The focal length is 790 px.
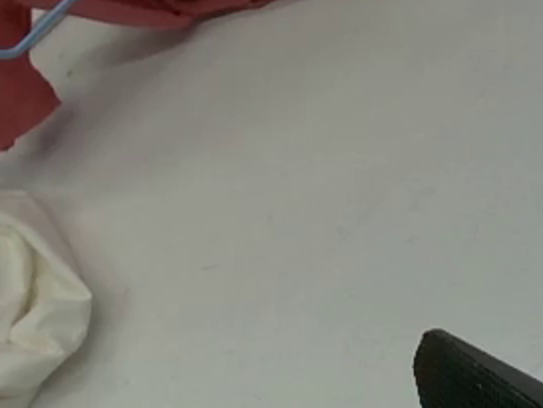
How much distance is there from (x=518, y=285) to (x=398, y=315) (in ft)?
0.224

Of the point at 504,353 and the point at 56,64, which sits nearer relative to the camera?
the point at 504,353

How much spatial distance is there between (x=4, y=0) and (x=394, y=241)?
32.8 centimetres

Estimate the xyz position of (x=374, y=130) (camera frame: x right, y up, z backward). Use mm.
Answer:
(69, 49, -541)

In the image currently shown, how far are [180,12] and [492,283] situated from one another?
32.5cm

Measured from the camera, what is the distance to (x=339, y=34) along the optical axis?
0.595 meters

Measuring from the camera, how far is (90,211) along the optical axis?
0.588 m

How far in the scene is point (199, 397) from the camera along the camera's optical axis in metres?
0.481

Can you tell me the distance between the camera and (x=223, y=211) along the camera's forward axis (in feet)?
1.796

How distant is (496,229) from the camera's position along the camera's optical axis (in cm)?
47.7

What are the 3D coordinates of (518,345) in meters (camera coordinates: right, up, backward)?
(0.133, -0.077, -0.438)

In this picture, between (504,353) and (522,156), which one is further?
(522,156)

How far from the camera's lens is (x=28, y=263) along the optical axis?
53.8 cm

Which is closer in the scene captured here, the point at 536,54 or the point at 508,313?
the point at 508,313

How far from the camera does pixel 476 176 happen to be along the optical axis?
49.9cm

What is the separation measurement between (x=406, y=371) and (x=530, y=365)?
0.215 feet

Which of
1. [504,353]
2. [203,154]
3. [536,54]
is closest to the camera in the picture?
[504,353]

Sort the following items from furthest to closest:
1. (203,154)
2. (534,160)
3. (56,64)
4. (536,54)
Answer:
(56,64)
(203,154)
(536,54)
(534,160)

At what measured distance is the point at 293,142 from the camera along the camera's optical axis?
22.02 inches

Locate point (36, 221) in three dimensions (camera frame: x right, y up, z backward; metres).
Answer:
(-0.171, -0.013, -0.556)

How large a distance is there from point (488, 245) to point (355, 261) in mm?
79

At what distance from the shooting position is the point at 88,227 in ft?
1.902

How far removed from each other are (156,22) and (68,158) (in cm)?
12.9
